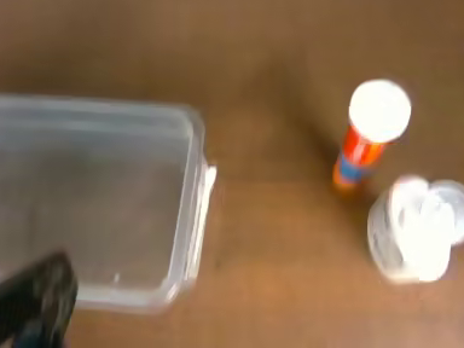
Operator: Can you tell me whether the white jar at (x=418, y=228) is within 27 cm of the gripper's fingertips in a straight line? True or false?
Robot: true
Operator: Which lateral direction should the end effector move to line up with the white cap at (x=369, y=135)?
Robot: right
Operator: Which direction in the image, down or up, should the white jar at (x=418, y=228) be moved toward the white cap at (x=369, y=135)?
Robot: up
